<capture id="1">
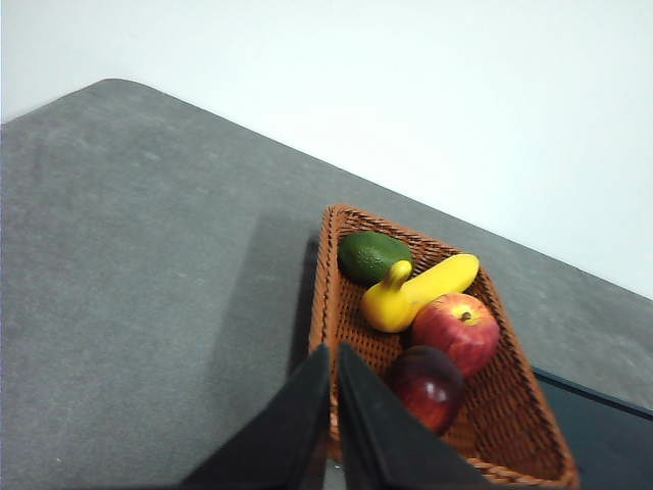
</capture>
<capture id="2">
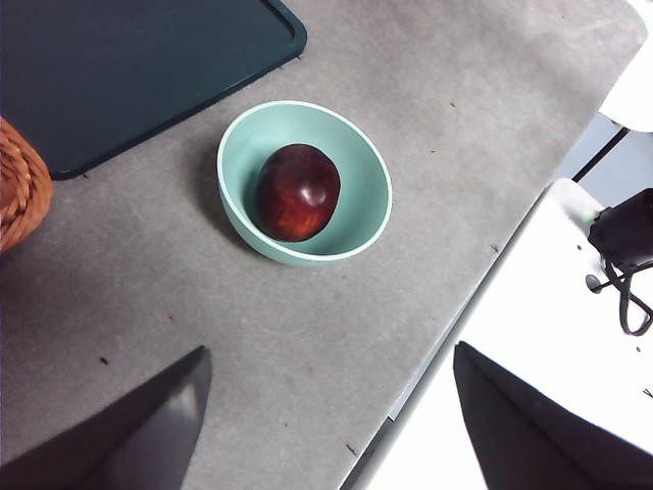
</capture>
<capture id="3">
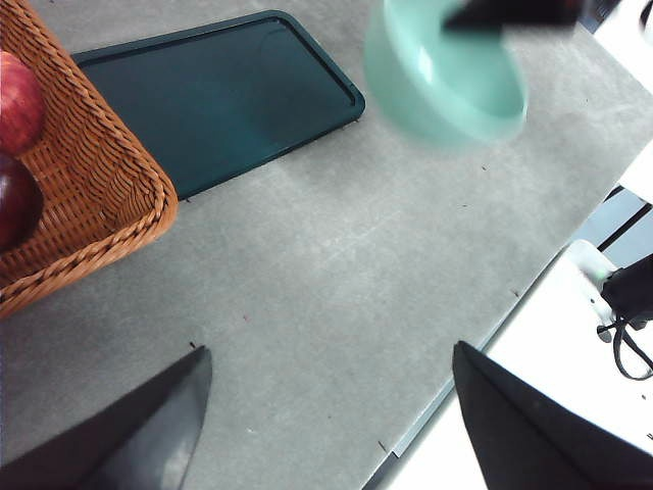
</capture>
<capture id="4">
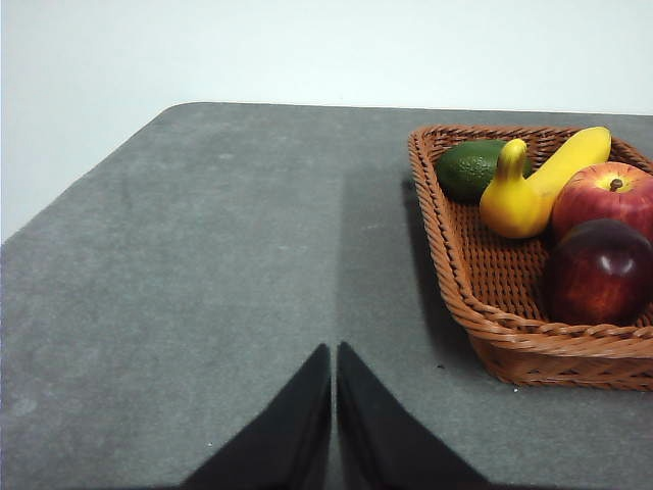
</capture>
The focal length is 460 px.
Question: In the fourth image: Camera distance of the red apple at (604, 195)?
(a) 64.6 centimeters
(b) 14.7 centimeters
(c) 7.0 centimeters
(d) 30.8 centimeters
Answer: (d) 30.8 centimeters

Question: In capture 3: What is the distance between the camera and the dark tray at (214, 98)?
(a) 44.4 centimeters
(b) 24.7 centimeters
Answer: (a) 44.4 centimeters

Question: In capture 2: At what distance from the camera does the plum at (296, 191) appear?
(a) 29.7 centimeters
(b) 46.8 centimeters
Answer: (a) 29.7 centimeters

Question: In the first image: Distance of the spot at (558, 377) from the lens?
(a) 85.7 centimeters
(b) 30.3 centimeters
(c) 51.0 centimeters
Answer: (c) 51.0 centimeters

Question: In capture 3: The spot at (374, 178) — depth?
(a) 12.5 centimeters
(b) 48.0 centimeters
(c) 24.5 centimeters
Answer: (b) 48.0 centimeters

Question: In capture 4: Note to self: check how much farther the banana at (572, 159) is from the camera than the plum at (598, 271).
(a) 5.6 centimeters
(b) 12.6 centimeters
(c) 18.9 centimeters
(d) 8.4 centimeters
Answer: (b) 12.6 centimeters

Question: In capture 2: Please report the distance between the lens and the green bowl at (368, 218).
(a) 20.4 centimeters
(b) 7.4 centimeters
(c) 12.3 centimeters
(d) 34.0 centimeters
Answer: (d) 34.0 centimeters

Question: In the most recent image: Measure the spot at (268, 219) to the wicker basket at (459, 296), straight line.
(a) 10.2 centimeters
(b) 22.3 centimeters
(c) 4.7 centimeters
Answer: (b) 22.3 centimeters

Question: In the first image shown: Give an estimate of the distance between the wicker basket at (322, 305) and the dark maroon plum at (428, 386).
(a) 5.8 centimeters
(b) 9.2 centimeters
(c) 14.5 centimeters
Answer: (b) 9.2 centimeters

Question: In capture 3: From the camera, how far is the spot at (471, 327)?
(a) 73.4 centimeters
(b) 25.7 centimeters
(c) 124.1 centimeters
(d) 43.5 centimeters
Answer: (d) 43.5 centimeters

